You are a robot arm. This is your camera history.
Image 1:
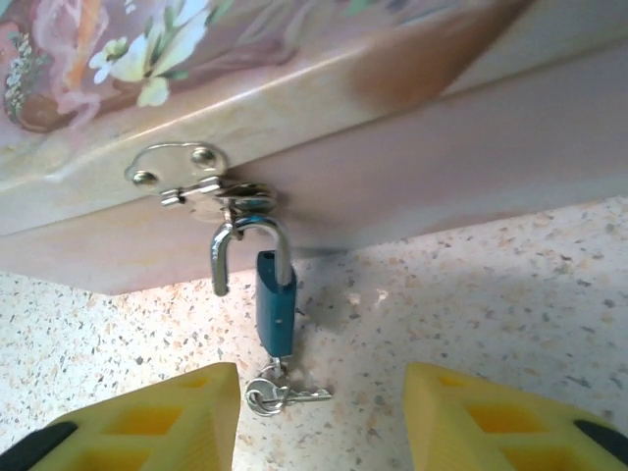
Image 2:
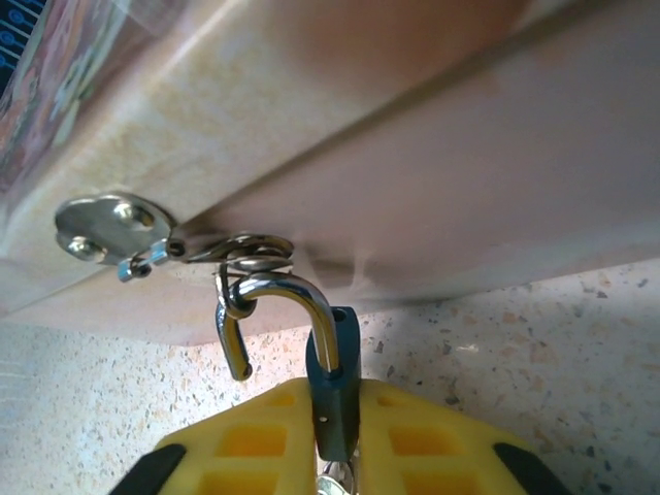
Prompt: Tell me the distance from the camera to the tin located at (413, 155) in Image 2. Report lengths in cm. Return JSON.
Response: {"value_cm": 4.8}

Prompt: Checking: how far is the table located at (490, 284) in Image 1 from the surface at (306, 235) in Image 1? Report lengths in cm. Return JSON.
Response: {"value_cm": 5.9}

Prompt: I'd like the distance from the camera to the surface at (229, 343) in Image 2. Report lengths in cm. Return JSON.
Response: {"value_cm": 7.5}

